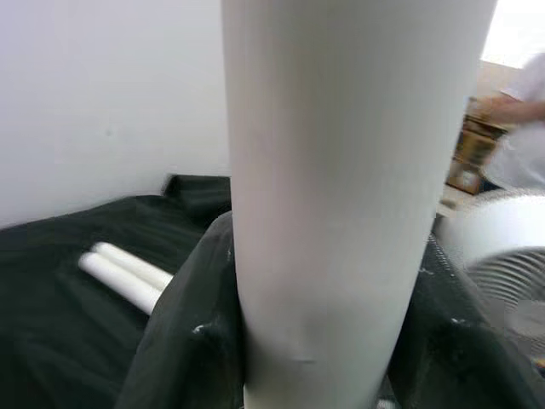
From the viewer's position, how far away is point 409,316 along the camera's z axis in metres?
0.061

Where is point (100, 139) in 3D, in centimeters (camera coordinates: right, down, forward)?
(-27.7, -9.9, 54.5)

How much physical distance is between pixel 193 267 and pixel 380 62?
0.047 metres

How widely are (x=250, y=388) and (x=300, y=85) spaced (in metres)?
0.058

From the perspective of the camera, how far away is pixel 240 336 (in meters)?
0.062

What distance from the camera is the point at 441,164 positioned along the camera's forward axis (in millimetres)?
56

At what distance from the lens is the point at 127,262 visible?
1.706 feet

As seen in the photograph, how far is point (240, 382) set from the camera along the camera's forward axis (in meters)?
0.064

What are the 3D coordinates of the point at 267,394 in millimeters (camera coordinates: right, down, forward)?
(-2, 37, 67)

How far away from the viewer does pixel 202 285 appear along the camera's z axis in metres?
0.061

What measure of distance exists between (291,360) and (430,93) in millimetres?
49

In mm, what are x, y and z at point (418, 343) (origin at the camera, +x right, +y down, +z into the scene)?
(24, 24, 59)

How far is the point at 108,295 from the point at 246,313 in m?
0.493

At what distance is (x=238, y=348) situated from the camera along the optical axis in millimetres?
61

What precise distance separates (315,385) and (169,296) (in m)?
0.031

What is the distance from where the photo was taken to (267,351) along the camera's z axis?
6.2cm

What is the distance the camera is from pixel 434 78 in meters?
0.051

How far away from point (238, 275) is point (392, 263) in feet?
0.086
